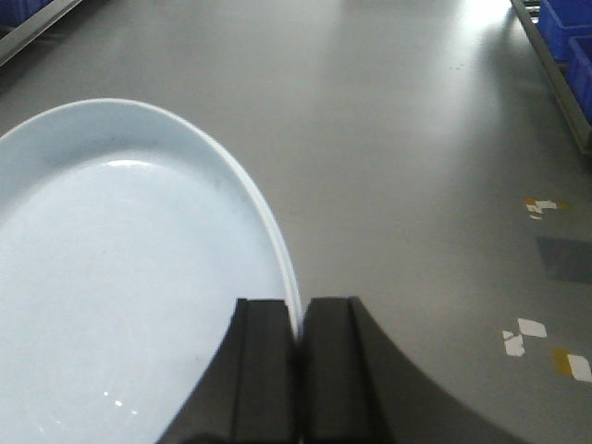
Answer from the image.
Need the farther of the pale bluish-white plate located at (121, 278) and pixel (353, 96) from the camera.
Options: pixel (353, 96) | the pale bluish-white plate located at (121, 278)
pixel (353, 96)
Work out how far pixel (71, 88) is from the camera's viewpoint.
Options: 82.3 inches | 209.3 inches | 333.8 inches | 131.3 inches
82.3 inches
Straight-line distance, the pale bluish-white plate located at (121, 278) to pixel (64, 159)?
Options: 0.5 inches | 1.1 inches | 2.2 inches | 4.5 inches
2.2 inches
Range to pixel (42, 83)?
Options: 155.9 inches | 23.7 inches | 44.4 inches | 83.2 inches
83.2 inches
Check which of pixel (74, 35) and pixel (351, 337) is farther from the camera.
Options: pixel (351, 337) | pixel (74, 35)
pixel (74, 35)
